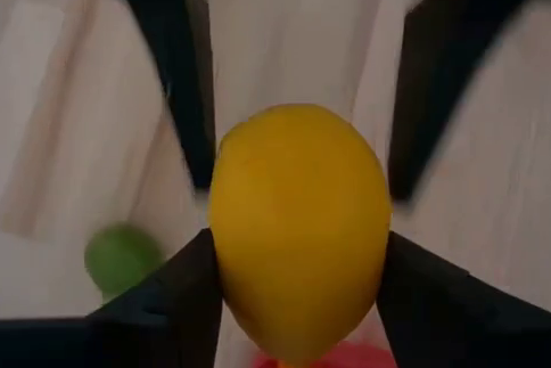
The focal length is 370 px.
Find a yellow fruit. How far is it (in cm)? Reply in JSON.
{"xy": [301, 209], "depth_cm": 9.5}
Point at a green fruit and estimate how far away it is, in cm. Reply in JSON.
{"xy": [123, 256], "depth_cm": 23.1}
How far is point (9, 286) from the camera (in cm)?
26.1
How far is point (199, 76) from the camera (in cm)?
11.5
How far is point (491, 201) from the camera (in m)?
0.28
